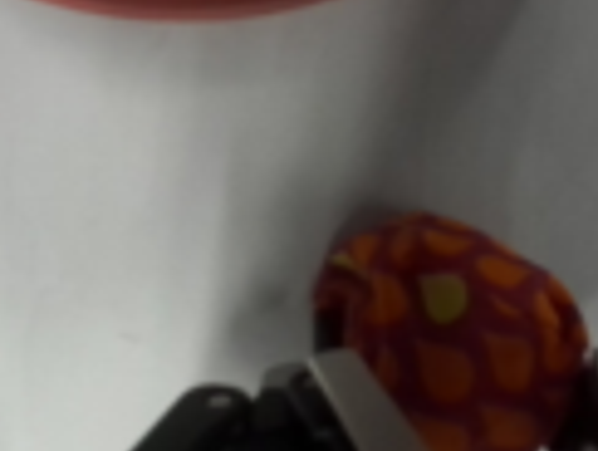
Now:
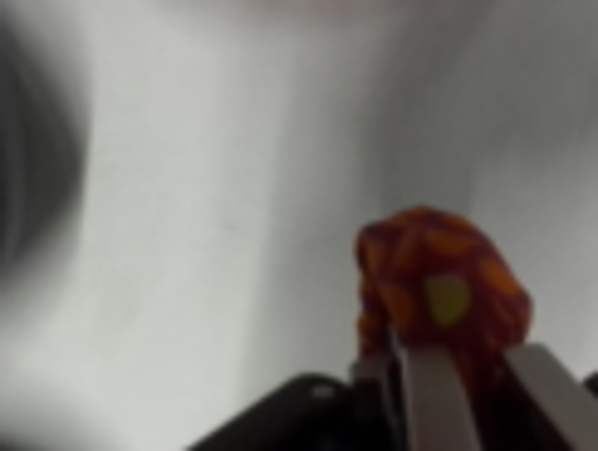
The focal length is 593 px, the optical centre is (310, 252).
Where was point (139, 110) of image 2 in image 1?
[3, 183]
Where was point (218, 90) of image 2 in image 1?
[110, 160]
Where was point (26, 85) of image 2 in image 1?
out of view
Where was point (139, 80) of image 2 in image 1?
[3, 144]
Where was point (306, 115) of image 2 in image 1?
[230, 196]
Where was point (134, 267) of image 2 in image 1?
out of view
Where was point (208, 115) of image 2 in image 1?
[97, 192]
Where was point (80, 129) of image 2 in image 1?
out of view
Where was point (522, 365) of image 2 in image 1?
on the gripper
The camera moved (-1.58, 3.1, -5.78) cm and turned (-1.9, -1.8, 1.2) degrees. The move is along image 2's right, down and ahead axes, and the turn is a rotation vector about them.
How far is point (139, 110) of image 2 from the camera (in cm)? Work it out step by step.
Match in image 1: (3, 183)
Lens distortion: small
With the camera's turn undone = (3, 183) rotated by (1.9, 1.8, -1.2) degrees = (23, 170)
Shift in x = 23 - 139 = -116 px
Pixels from centre = 23 - 310 = -287 px
Depth = (focal length * move right - pixels from centre * move ahead) / shift = (593 * (-1.58) - (-287) * (-5.78)) / (-116) = (-936.94 - 1658.86) / (-116) = -2595.8 / (-116) = 22.4 cm
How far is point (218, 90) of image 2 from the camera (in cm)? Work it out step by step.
Match in image 1: (110, 160)
Lens distortion: small
With the camera's turn undone = (110, 160) rotated by (1.9, 1.8, -1.2) degrees = (127, 145)
Shift in x = 127 - 218 = -91 px
Pixels from centre = 127 - 310 = -183 px
Depth = (focal length * move right - pixels from centre * move ahead) / shift = (593 * (-1.58) - (-183) * (-5.78)) / (-91) = (-936.94 - 1057.74) / (-91) = -1994.68 / (-91) = 21.9 cm
